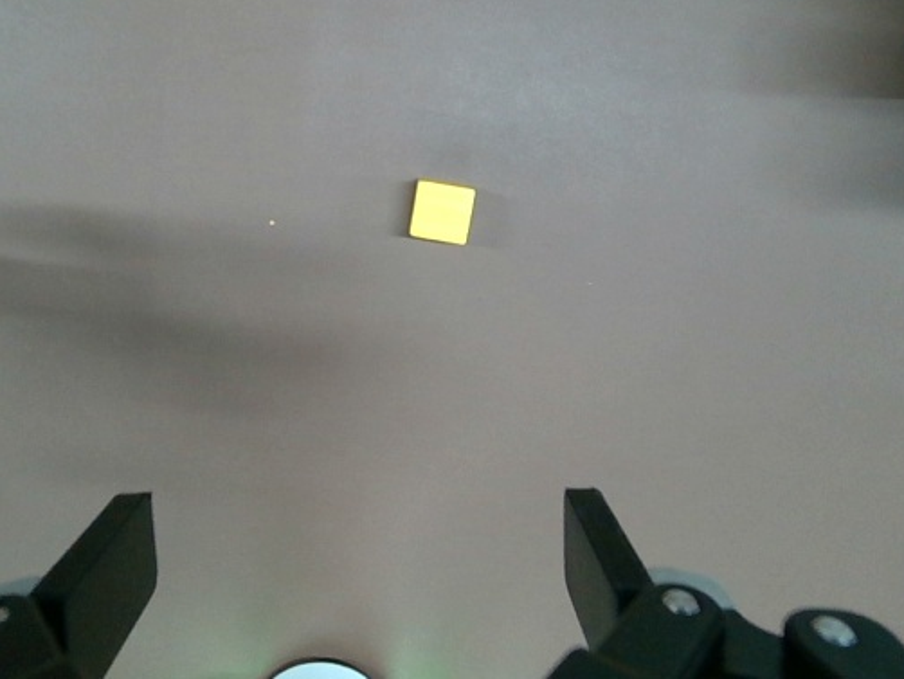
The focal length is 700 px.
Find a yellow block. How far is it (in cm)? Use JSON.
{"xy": [443, 206], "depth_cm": 60.2}
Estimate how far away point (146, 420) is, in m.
0.683
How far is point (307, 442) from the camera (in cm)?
68.4
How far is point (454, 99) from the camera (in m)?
0.635
